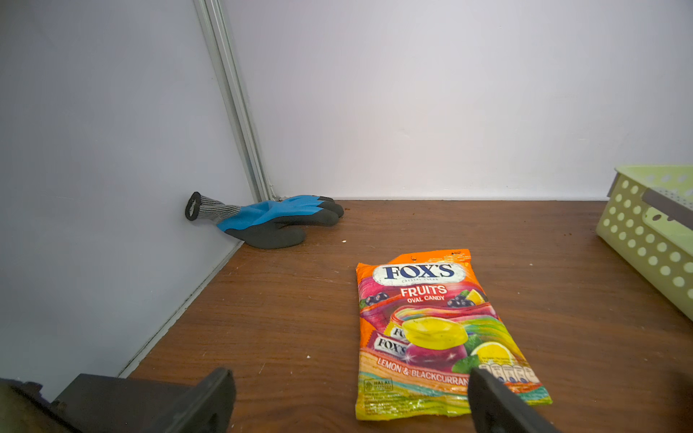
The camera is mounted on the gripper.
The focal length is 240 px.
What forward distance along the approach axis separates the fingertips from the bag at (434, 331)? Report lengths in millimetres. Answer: 93 mm
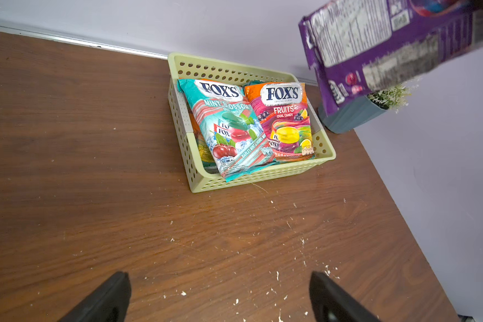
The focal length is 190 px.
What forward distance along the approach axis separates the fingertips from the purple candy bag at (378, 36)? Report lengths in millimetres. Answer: 205 mm
